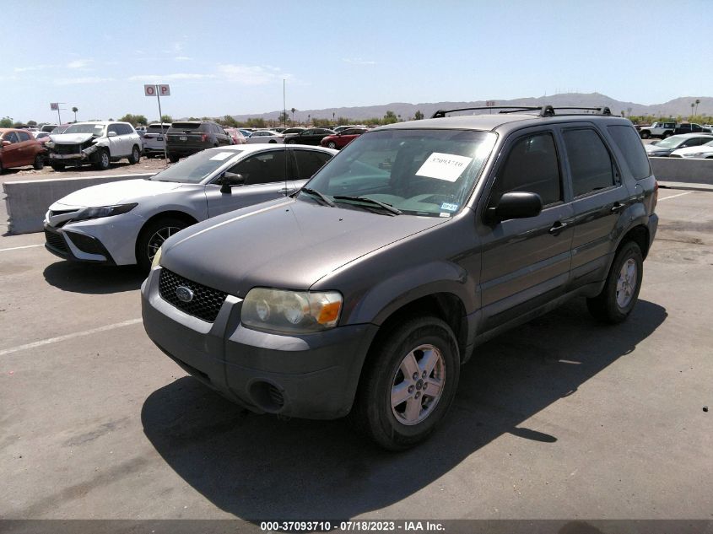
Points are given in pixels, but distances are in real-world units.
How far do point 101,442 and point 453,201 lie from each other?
2536 millimetres

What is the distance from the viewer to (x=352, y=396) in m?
2.82

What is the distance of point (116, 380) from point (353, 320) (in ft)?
7.39

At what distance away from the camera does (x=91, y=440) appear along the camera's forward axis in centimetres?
332

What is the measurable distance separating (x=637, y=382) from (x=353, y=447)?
2206 millimetres

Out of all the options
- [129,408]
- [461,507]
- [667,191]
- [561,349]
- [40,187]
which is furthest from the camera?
[667,191]

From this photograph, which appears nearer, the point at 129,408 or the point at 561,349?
the point at 129,408

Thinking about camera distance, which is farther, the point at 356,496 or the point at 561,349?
the point at 561,349

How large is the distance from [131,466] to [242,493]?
0.69 m

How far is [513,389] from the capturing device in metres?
3.96

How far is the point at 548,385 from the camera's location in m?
4.02

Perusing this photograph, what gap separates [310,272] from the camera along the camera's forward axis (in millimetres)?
2799

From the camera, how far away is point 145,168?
21.7 metres

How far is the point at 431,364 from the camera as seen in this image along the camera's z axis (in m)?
3.18

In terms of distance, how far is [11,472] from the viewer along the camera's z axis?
3029mm

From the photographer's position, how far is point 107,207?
21.0ft

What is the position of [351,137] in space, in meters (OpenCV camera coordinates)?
(-0.24, -6.29, 27.38)

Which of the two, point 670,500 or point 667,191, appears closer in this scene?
point 670,500

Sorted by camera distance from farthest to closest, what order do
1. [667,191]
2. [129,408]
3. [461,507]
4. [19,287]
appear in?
[667,191], [19,287], [129,408], [461,507]

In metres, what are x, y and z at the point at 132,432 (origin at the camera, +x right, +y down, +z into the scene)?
(-1.35, 1.00, 3.41)

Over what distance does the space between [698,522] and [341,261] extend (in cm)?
209

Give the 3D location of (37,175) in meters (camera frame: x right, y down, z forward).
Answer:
(-10.77, -3.08, 19.11)

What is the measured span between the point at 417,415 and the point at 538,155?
2.05m
